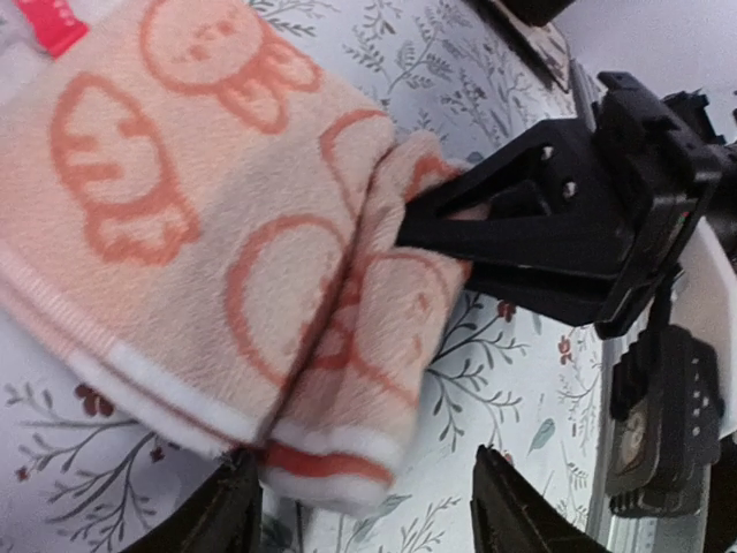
the surface at (129, 282) camera range	82 millimetres
the surface at (388, 251) ↔ the orange towel at (219, 230) distance	52 millimetres
camera distance the surface at (464, 403) minus the surface at (157, 440)	65 millimetres
